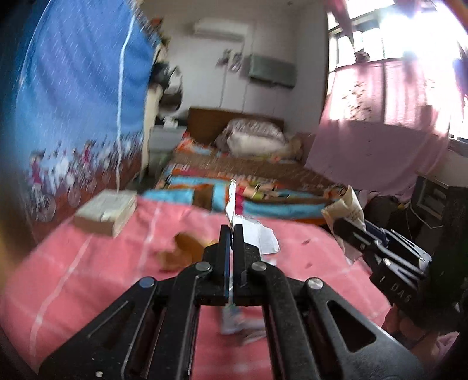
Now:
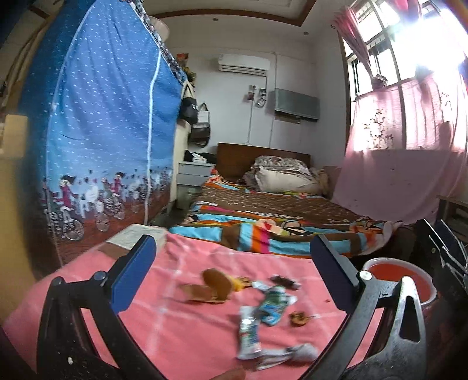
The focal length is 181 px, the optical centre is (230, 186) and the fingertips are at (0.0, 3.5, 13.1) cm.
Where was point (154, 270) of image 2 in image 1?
[124, 238]
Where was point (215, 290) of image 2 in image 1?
[189, 255]
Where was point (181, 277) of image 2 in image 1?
[153, 243]
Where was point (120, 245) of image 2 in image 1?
[89, 214]
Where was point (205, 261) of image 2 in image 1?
[177, 225]
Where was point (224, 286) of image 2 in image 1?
[198, 250]
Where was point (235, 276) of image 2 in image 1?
[209, 239]
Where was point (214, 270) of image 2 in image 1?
[187, 233]
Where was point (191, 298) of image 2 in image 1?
[165, 266]
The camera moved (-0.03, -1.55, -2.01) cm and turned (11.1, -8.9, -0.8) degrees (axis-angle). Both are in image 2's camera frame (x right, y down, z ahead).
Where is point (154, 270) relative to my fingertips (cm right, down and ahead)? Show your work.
Same point in image 1: (124, 238)
Lens distortion: too large to triangulate
Depth by eye ≈ 26.5 cm
Right of the camera ≈ -13.1 cm
Down from the camera ≈ 14.3 cm
From the fingertips = (right, down, depth) − fingertips = (-13.1, 14.3, 26.5) − (0.0, 3.5, 13.1) = (-13.1, 10.8, 13.4) cm
Between the fingers? no
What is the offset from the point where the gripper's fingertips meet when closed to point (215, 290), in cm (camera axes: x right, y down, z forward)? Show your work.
Same point in image 1: (189, 255)
Lens distortion: too large to triangulate
Depth by eye ≈ 22.0 cm
Right of the camera ≈ -2.2 cm
Down from the camera ≈ 14.5 cm
From the fingertips = (right, down, depth) − fingertips = (-2.2, 14.5, 22.0) − (0.0, 3.5, 13.1) = (-2.2, 11.0, 8.9) cm
Between the fingers? no
